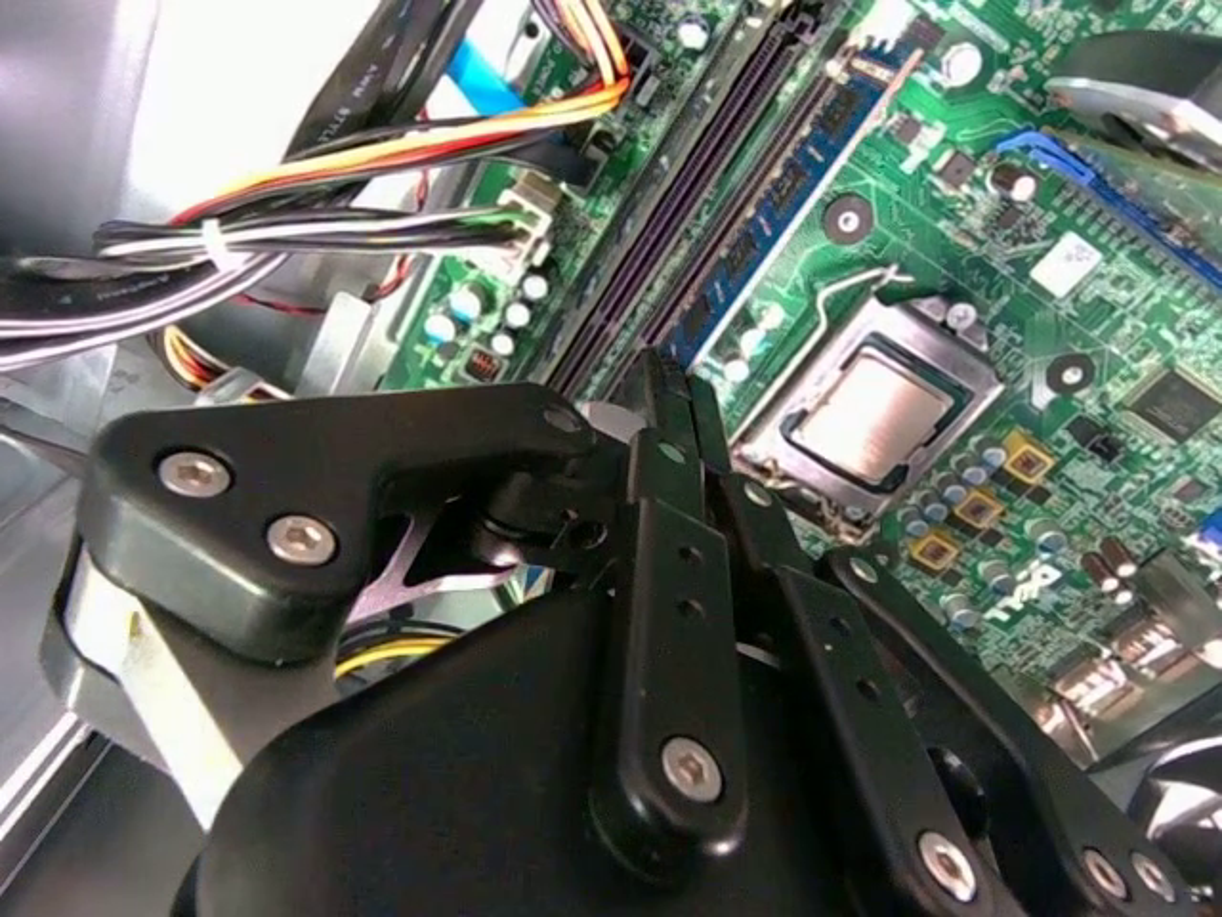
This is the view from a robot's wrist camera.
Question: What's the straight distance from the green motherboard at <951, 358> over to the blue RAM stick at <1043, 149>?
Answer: Approximately 53mm

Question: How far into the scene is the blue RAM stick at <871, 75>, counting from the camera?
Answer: Approximately 162mm

